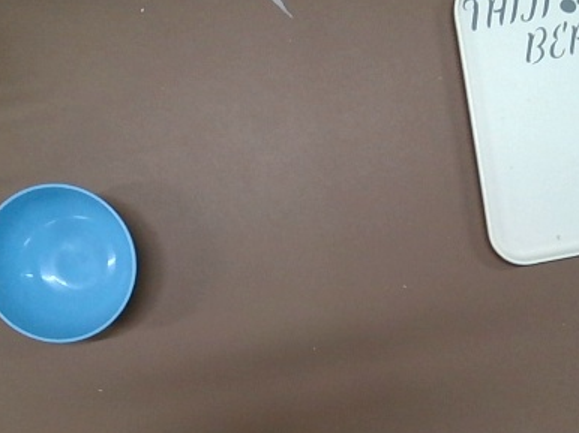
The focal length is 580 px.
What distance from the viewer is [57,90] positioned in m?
0.536

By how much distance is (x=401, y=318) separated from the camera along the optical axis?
533 millimetres

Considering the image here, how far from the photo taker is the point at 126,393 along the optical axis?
1.729 ft

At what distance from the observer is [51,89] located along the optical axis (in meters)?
0.536

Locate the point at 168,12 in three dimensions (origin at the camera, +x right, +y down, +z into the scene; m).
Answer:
(-0.109, -0.181, 0.540)

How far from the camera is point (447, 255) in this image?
0.535 m

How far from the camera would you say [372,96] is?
0.539 metres

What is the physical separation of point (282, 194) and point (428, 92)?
0.160 metres

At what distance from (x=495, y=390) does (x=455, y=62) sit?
0.304 metres

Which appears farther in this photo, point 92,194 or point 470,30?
point 470,30

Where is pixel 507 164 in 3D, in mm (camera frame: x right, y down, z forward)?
(198, -47, 538)

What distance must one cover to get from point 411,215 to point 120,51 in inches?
11.88

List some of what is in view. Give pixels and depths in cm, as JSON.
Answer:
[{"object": "blue bowl", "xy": [59, 262], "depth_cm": 51.9}]

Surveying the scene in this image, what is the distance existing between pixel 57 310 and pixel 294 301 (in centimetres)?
21.4

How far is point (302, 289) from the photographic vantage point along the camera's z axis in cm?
53.2

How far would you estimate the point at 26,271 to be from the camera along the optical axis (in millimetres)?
509
